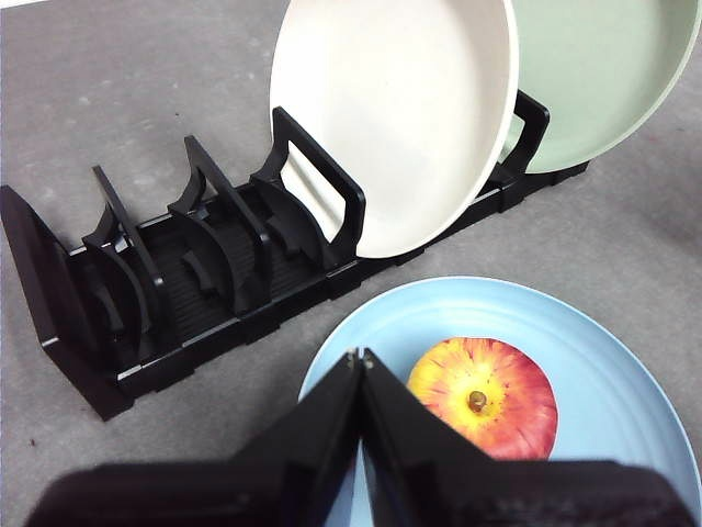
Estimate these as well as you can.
Could you estimate how far the apple located at 483,399 is from the camera? Tell me briefly.
Measured from the camera, the apple located at 483,399 is 21.1 cm away.
Distance of point 505,365 from the lens? Tell me briefly.
In camera coordinates, point 505,365 has a depth of 22.3 cm.
depth of point 474,232
Tell me briefly.
In camera coordinates, point 474,232 has a depth of 38.7 cm.
Check if point 280,146 is closer to camera than point 41,270.
no
In the actual world, point 602,103 is how far from the apple located at 483,399? Tell me briefly.
Point 602,103 and the apple located at 483,399 are 26.0 cm apart.
Is the gap between the camera and point 109,458 smaller than 16 cm?
no
